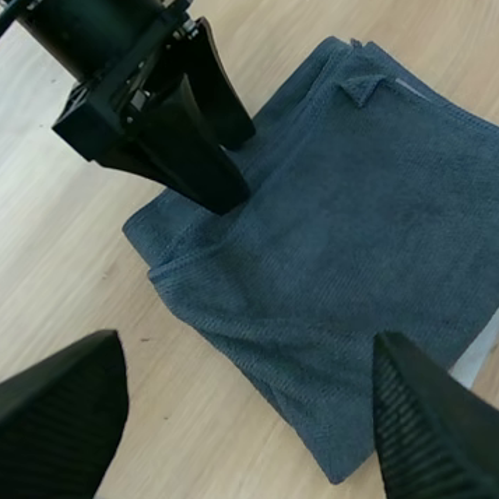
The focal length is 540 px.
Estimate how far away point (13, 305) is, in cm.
32.1
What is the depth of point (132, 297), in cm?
31.9
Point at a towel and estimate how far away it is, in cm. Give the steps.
Position in the image: (397, 213)
Edge pixels: (229, 357), (481, 120)
Size in pixels = √((481 - 229)² + (357 - 120)²) = 346 px
True size ≈ 20.3 cm
Distance from the camera = focal length · true size / size in pixels = 540 · 20.3 / 346 = 31.7 cm
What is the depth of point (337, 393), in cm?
26.6
